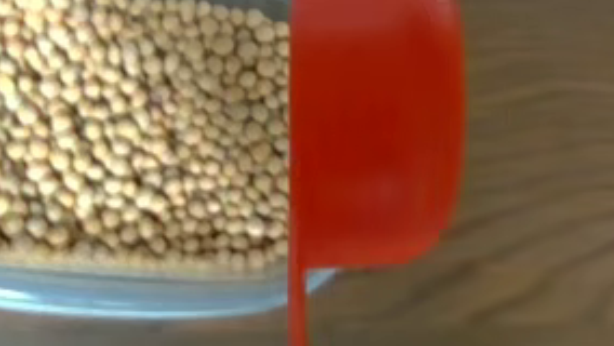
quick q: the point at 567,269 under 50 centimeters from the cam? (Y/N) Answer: Y
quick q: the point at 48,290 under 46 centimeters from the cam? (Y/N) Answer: Y
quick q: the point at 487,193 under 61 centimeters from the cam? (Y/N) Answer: Y
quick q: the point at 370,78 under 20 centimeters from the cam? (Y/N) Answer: Y
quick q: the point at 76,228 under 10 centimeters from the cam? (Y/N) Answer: N
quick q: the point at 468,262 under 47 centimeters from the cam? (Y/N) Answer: Y
